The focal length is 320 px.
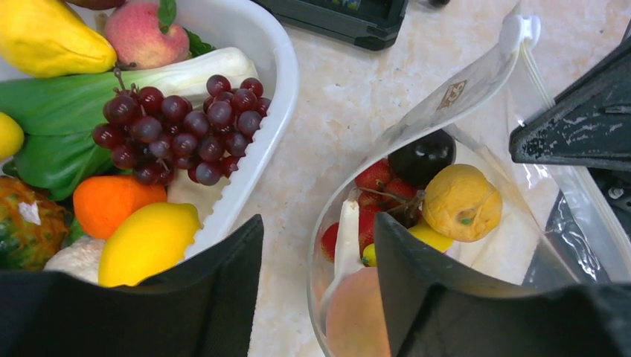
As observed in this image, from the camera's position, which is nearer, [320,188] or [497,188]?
[497,188]

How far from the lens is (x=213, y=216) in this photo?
220 millimetres

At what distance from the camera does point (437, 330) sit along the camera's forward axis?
0.068m

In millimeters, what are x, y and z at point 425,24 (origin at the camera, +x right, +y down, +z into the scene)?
(144, -213, 441)

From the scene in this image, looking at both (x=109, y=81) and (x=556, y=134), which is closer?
(x=556, y=134)

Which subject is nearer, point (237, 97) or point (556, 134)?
point (556, 134)

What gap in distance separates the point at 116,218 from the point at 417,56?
0.393m

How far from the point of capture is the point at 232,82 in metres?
0.292

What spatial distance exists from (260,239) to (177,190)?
8.33 inches

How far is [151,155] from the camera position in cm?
26.6

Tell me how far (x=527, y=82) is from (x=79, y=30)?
1.095ft

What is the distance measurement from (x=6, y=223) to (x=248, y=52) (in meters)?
0.241

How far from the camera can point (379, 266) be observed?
0.435 feet

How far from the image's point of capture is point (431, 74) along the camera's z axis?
422 mm

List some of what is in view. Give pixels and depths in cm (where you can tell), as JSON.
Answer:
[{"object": "tub", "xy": [275, 97], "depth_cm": 24.5}, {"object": "small tan label", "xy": [452, 95]}, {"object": "zip-top bag", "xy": [513, 224], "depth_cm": 37.7}]

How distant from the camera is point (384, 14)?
0.393 metres

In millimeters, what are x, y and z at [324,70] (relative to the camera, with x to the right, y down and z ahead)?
(5, -141, 419)

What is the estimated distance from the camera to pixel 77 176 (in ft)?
0.904
